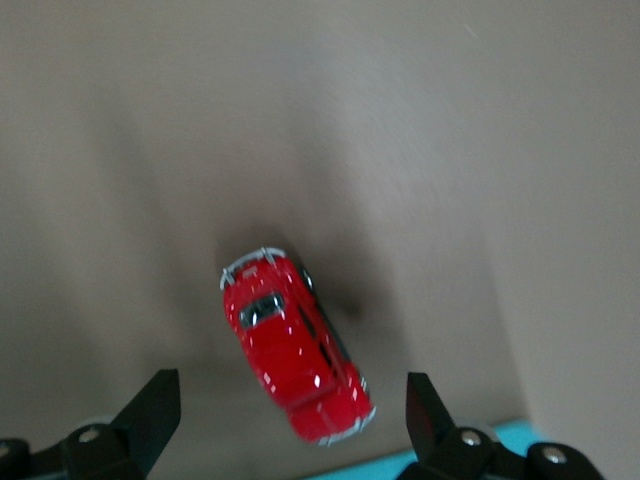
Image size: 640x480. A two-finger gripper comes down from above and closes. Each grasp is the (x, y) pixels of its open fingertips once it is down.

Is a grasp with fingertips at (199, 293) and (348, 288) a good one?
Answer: Yes

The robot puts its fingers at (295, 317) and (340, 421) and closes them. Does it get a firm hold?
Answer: No

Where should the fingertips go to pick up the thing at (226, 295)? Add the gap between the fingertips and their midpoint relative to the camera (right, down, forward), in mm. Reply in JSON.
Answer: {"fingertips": [[248, 384], [349, 283]], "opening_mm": 79, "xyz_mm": [-13, 50, 205]}

